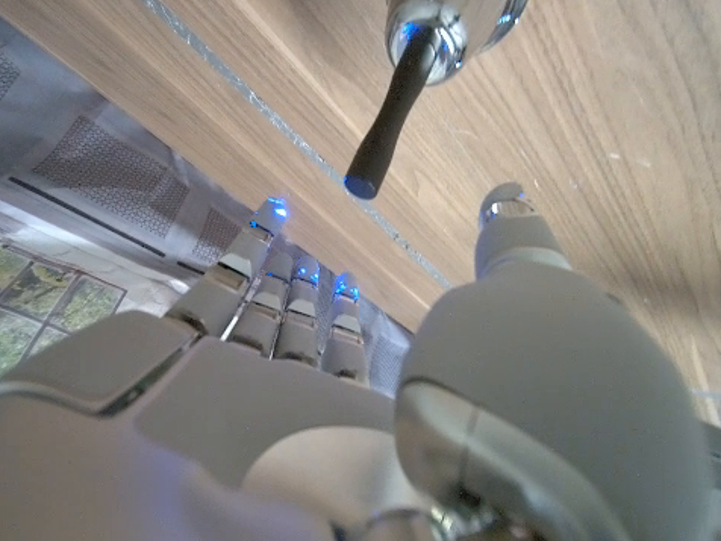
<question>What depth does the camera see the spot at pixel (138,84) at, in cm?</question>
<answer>38.3</answer>
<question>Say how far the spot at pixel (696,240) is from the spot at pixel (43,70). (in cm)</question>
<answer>71.2</answer>
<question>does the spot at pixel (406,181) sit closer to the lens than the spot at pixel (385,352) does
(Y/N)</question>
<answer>Y</answer>
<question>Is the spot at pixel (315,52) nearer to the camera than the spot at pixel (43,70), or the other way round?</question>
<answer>spot at pixel (315,52)</answer>
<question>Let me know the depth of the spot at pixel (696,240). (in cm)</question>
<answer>27.2</answer>
